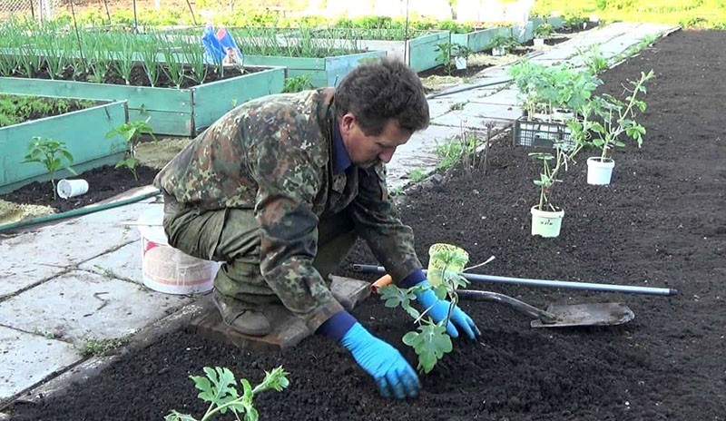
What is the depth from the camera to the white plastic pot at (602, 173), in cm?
444.5
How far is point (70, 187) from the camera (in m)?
4.12
